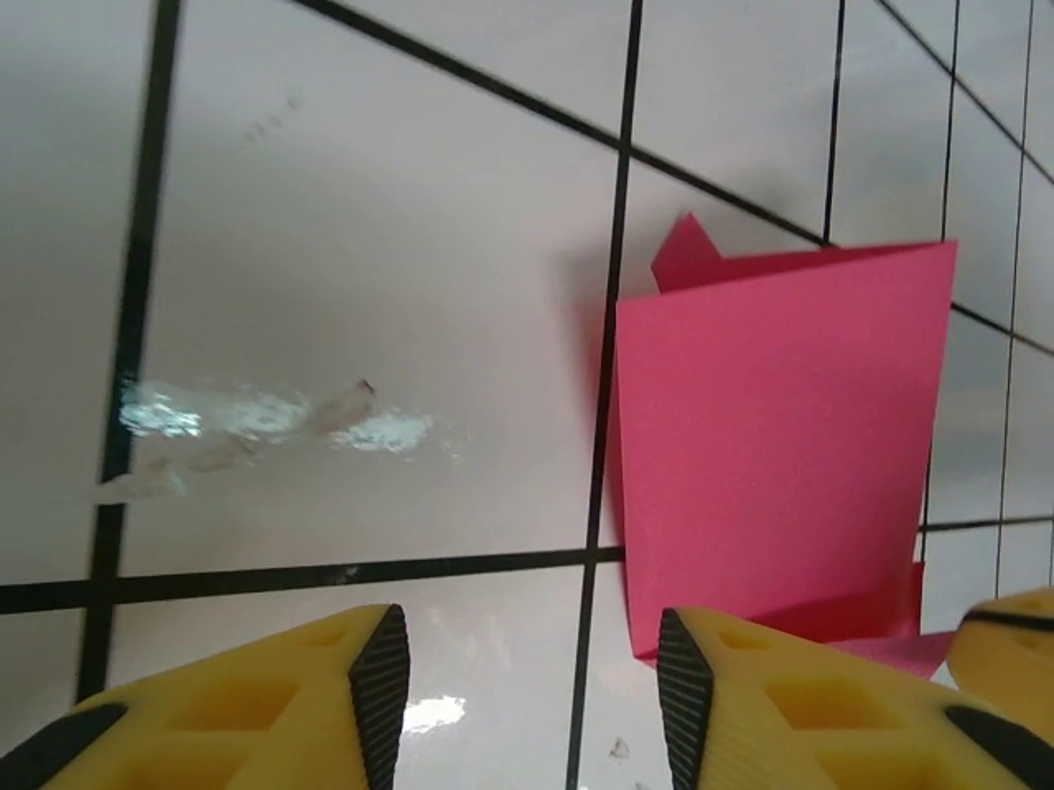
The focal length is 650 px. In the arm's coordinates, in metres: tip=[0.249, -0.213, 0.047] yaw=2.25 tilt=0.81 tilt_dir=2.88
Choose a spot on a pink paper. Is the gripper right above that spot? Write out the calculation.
Pink paper: at (778, 382)
Spot straight below the gripper: (396, 574)
Offset right in the picture ≈ 0.086 m
Offset up in the picture ≈ 0.036 m
Picture right, in the arm's axes = (cos(yaw), sin(yaw)) = (cos(2.25), sin(2.25)) = (-0.628, 0.778)
Picture up, in the arm's axes = (-sin(yaw), cos(yaw)) = (-0.778, -0.628)
Move = offset right · picture right + offset up · picture up = 0.086 · (-0.628, 0.778) + 0.036 · (-0.778, -0.628) = (-0.082, 0.044) m
Target = tip + move = (0.249, -0.213) + (-0.082, 0.044) = (0.167, -0.169) m
Distance to move = √((-0.082)² + 0.044²) = 0.093 m
Lined up (within 0.02 m)? 0.093 ≥ 0.02, so no
